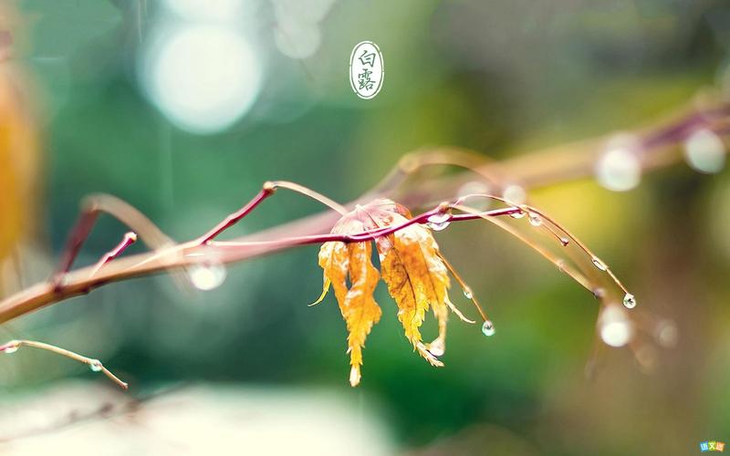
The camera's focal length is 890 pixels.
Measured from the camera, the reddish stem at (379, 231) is 23.3 cm away.
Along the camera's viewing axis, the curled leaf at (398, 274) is 23.5 cm out.
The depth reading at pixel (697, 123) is 24.4 cm.
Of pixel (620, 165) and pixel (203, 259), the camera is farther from pixel (620, 165).
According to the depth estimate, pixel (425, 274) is 23.3 cm from the camera.
